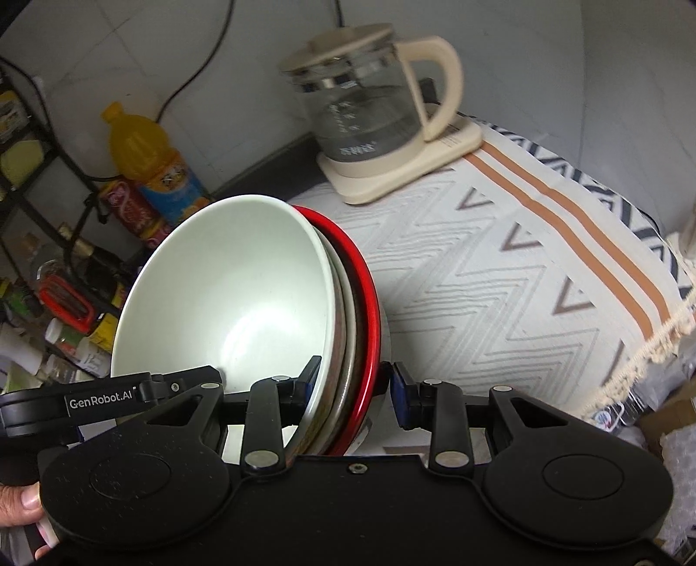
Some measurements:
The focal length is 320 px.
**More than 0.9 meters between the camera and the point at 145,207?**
No.

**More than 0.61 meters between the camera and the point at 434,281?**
No.

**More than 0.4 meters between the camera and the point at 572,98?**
Yes.

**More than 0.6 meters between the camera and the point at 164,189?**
No.

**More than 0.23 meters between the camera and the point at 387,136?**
Yes.

